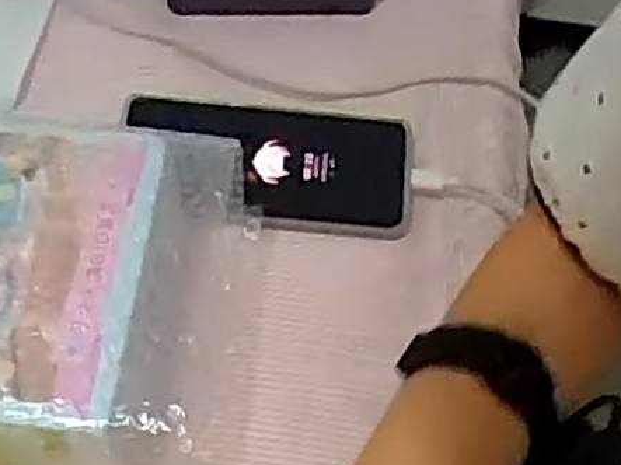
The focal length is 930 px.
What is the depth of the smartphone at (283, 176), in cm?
52.4
